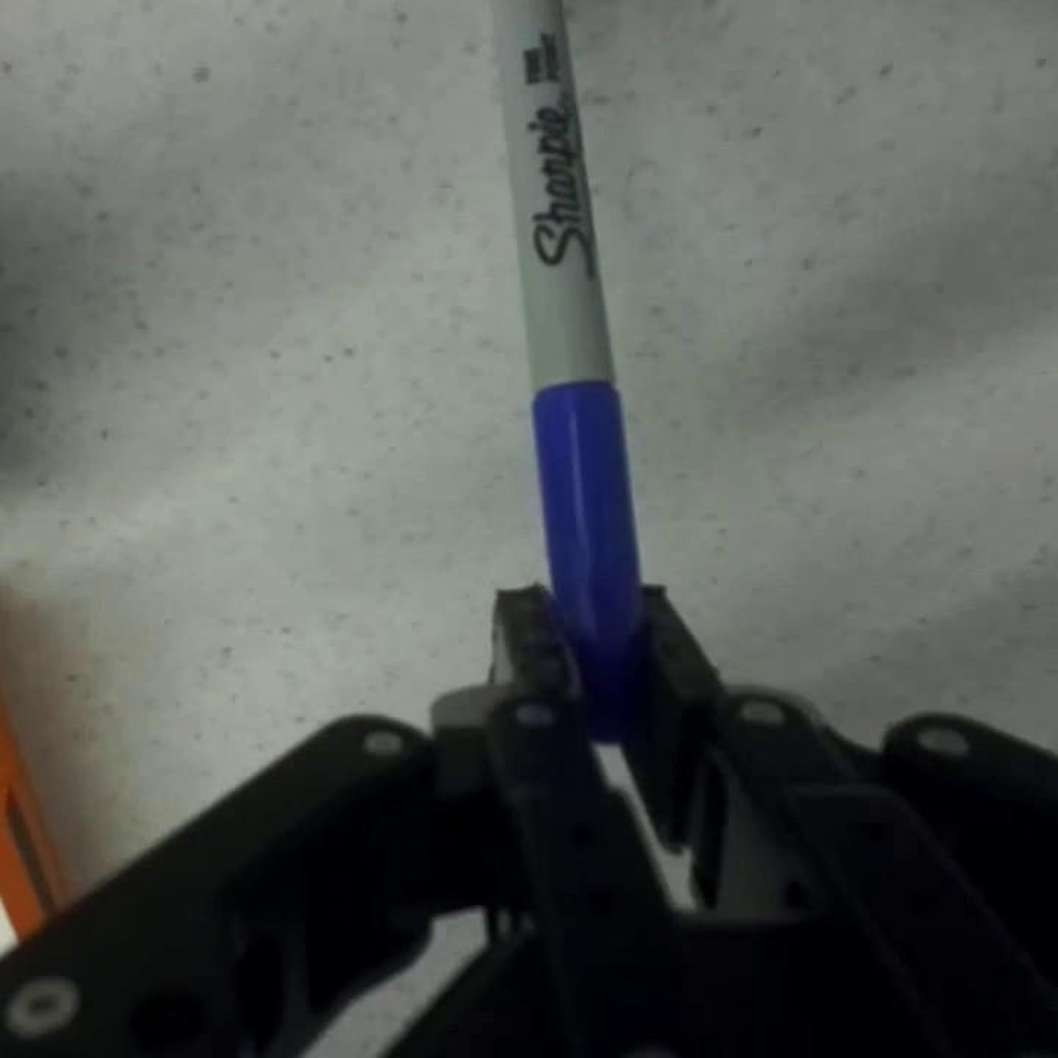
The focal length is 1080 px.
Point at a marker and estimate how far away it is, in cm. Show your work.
Location: (569, 335)
Endpoints: (530, 372), (612, 362)
Size in pixels = √((612 − 530)² + (372 − 362)²) = 83 px
Physical size ≈ 1.2 cm
Distance = focal length × physical size ÷ size in pixels = 1080 × 1.2 ÷ 83 = 15.6 cm
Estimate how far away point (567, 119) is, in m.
0.163
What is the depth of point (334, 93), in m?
0.188
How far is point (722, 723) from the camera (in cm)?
12.7
